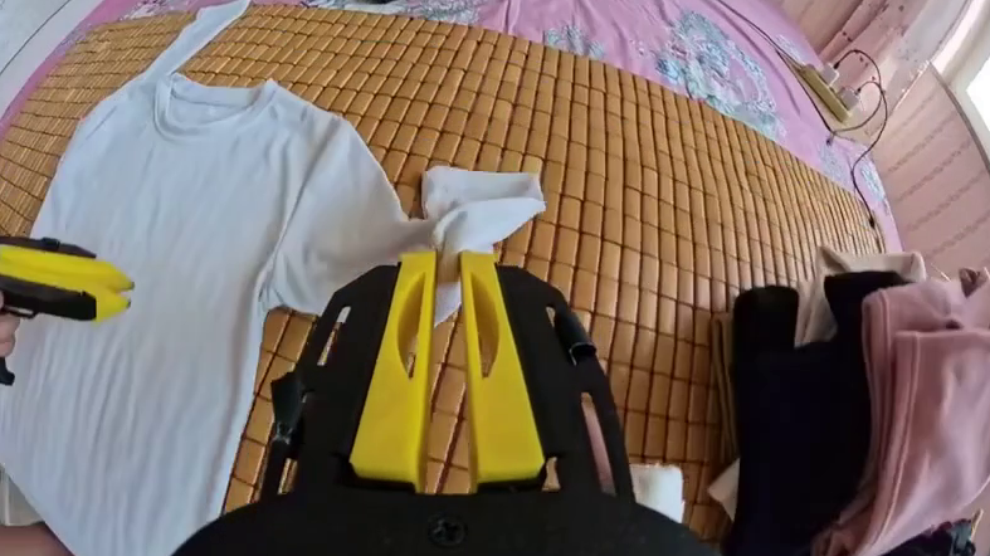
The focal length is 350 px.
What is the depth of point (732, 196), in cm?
36.5
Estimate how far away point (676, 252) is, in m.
0.331
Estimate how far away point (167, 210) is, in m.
0.316
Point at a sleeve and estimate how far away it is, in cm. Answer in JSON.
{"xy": [345, 223], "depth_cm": 32.0}
